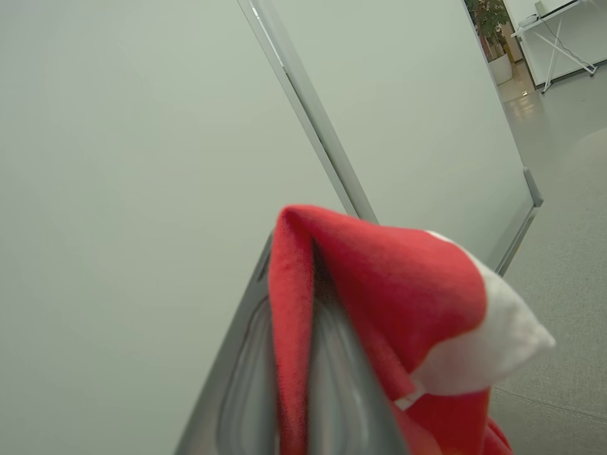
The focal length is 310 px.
Estimate the real-world distance between the spot at pixel (387, 216) and the spot at pixel (268, 183). Tell me briefly.
Answer: 35.9cm
How far into the scene is the spot at pixel (107, 91), counting from the camera? Tell me briefly.
Answer: Its depth is about 43.2cm.
Tell me the distance from the viewpoint to the spot at pixel (268, 183). Tell me briefly.
Answer: Maybe 60.5cm.
Depth estimate for the spot at pixel (387, 216), please. Tell me briefly.
Answer: The camera is 81.4cm from the spot at pixel (387, 216).
Give me the depth of the spot at pixel (47, 119). Tell me briefly.
Answer: 38.4cm, roughly.
Now determine: the spot at pixel (504, 234) or the spot at pixel (71, 347), which is farther from the camera? Tell me briefly.
Answer: The spot at pixel (504, 234).
what depth is the spot at pixel (157, 423) at
Tell me briefly.
Answer: 45.3cm.
Estimate the true distance between the spot at pixel (157, 423) and the spot at pixel (47, 119). Tell me briefly.
Answer: Close to 47.0cm.
